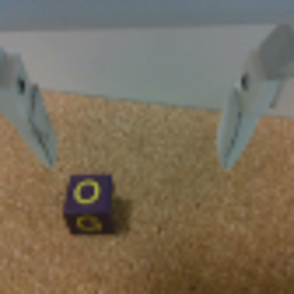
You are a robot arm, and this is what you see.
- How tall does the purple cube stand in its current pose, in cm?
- 3.4 centimeters
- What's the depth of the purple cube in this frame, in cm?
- 28.1 centimeters
